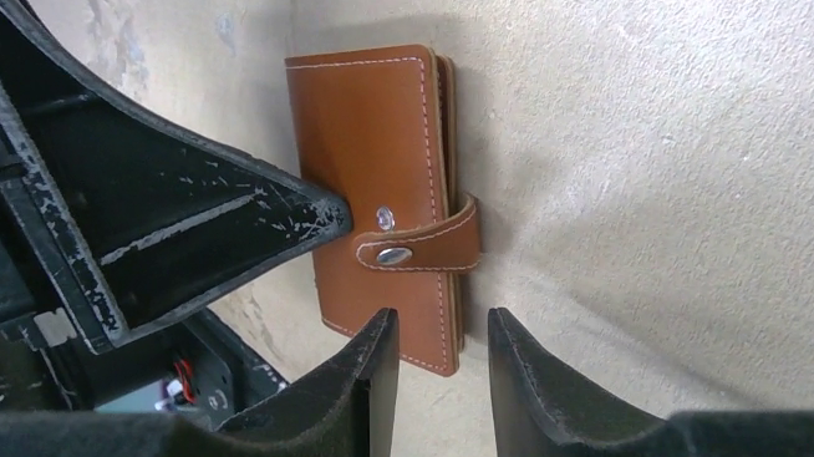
Q1. gripper axis vs the leather cover located at (370, 95): inside 1.9 cm? Yes or no?
A1. No.

Q2. How far ahead of the fingertips, along the approach axis, is the leather cover located at (370, 95)? Give it in centimeters. Round it. Number only.
A2. 6

